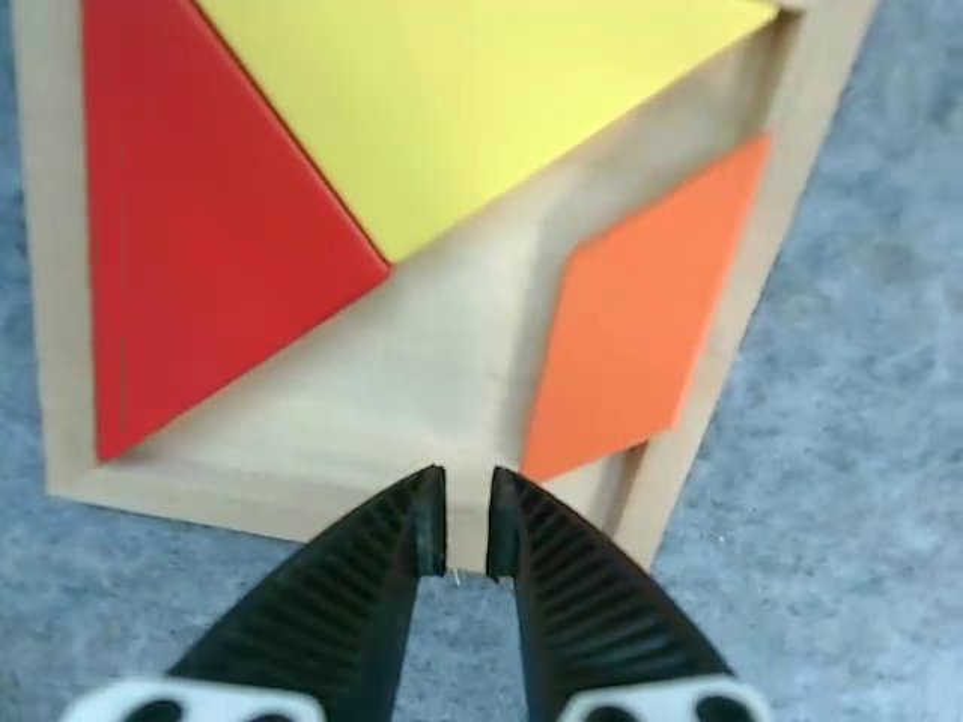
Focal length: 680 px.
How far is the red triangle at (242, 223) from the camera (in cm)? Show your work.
Actual size: about 4.2 cm
Opposite edges: (89, 230), (351, 219)
Size in the image = sqrt((351 - 89)^2 + (230 - 219)^2) = 262 px
Distance = focal length * actual size / size in the image = 680 * 4.2 / 262 = 10.9 cm
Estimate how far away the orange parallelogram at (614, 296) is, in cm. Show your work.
Actual size: about 2.7 cm
Opposite edges: (563, 280), (711, 327)
Size in the image = sqrt((711 - 563)^2 + (327 - 280)^2) = 155 px
Distance = focal length * actual size / size in the image = 680 * 2.7 / 155 = 11.8 cm
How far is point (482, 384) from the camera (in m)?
0.129
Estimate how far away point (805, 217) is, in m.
0.116
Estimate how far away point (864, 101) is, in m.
0.109
